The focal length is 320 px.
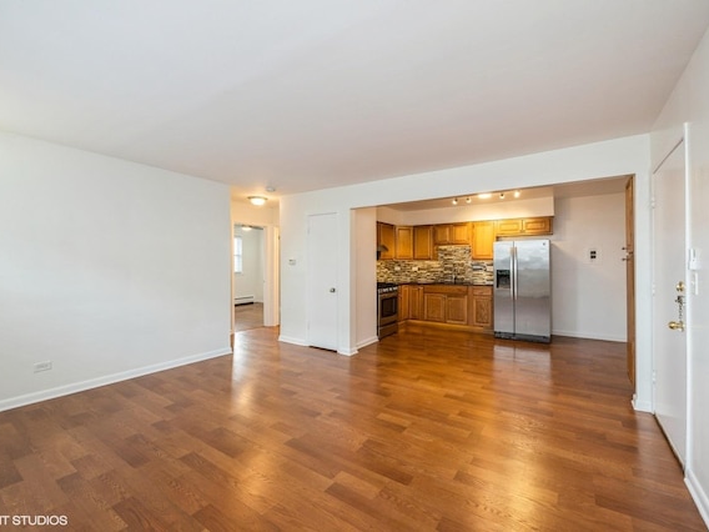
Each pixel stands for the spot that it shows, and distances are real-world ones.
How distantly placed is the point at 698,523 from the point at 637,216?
7.72 feet

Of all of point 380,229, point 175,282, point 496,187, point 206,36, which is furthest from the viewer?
point 380,229

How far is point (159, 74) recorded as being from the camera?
2077mm

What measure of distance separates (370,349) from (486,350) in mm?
1810

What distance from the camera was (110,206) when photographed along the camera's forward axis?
382 centimetres

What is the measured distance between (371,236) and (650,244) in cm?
361

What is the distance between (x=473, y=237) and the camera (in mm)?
6467

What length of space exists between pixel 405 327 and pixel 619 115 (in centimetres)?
516

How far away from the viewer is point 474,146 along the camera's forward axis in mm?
3208

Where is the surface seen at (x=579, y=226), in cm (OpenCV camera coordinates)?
(408, -71, 571)

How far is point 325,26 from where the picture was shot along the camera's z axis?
64.0 inches

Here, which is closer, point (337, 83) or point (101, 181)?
point (337, 83)

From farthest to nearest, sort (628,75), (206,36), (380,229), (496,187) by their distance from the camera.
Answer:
(380,229)
(496,187)
(628,75)
(206,36)

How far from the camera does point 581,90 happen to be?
219cm

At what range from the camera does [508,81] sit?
2.09 meters

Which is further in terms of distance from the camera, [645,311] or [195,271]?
[195,271]

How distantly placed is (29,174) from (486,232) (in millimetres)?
6578

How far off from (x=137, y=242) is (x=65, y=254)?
0.69 m

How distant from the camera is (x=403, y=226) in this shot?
7310mm

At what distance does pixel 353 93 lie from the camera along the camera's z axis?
88.6 inches

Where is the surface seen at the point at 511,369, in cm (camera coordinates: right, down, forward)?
(201, 131, 406)

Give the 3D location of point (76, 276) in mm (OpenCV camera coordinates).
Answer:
(-2988, 116, 3574)

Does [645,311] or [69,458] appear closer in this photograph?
[69,458]
